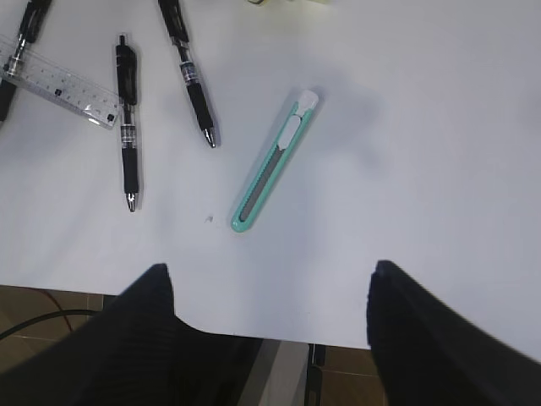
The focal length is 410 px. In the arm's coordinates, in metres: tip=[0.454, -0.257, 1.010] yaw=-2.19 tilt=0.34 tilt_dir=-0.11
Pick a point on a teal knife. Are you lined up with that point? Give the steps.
Teal knife: at (275, 163)
Going straight down, the gripper lands at: (309, 183)
Error right in the image ≈ -0.027 m
Error up in the image ≈ 0.017 m
Image right, in the arm's axes = (cos(yaw), sin(yaw)) = (cos(-2.19), sin(-2.19)) = (-0.580, -0.814)
Image up, in the arm's axes = (-sin(yaw), cos(yaw)) = (0.814, -0.580)
Move = error right × image right + error up × image up = -0.027 × (-0.580, -0.814) + 0.017 × (0.814, -0.580) = (0.029, 0.012) m
Target = tip + move = (0.454, -0.257) + (0.029, 0.012) = (0.483, -0.245) m
Length of the move = √(0.029² + 0.012²) = 0.031 m
Lined up (within 0.02 m)? 0.031 ≥ 0.02, so no
